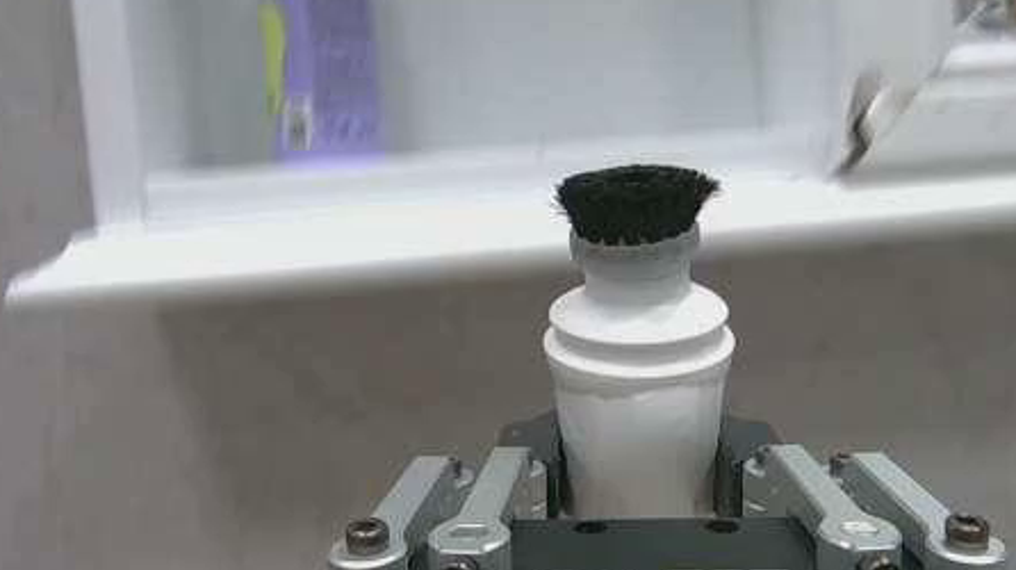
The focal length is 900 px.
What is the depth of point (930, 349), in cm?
47.5
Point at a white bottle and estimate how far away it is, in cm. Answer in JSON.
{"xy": [636, 391], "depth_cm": 18.1}
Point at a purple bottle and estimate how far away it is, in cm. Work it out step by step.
Position in the image: (322, 12)
Edge pixels: (261, 14), (370, 4)
Span in the image = sqrt((370 - 261)**2 + (14 - 4)**2) = 109 px
Actual span ~ 4.2 cm
Depth = focal length * actual span / span in the image = 900 * 4.2 / 109 = 34.7 cm
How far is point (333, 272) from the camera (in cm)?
30.7
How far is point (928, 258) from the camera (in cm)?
47.1
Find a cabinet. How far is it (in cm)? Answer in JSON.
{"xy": [424, 235], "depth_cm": 31.8}
